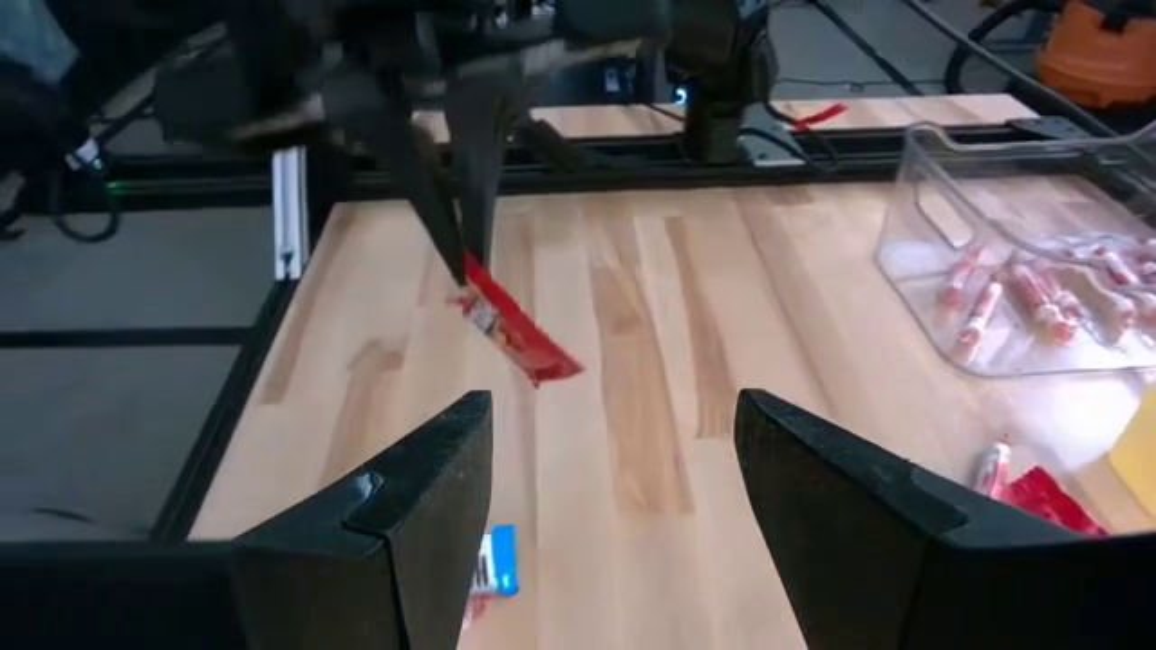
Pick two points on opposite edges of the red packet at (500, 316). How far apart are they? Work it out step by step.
True span ~ 5.3 cm
Endpoints: (468, 284), (560, 378)
Span in pixels = sqrt((560 - 468)**2 + (378 - 284)**2) = 132 px
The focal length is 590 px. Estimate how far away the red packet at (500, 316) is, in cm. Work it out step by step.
Depth = focal length * true span / span in pixels = 590 * 5.3 / 132 = 23.7 cm
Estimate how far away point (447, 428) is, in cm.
8.7
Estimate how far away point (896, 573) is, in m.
0.064
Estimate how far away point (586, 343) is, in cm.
41.2
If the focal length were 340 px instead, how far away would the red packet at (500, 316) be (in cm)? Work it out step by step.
Depth = focal length * true span / span in pixels = 340 * 5.3 / 132 = 13.7 cm
